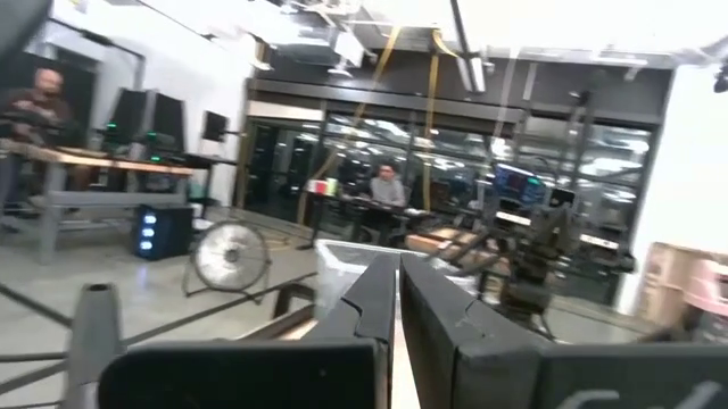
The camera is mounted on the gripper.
So how far away from us is the point at (588, 173) in this picture? 440 cm
Estimate the real-world distance between the point at (588, 173) and the point at (696, 198). 103 cm
At what distance from the camera does the point at (696, 198) appear? 380 cm
What is the distance between the camera and the point at (375, 285)? 8 cm
Can you tell how far the point at (420, 239) is from the camera? 206 cm
distance the point at (375, 285) and the point at (704, 42) 511 cm
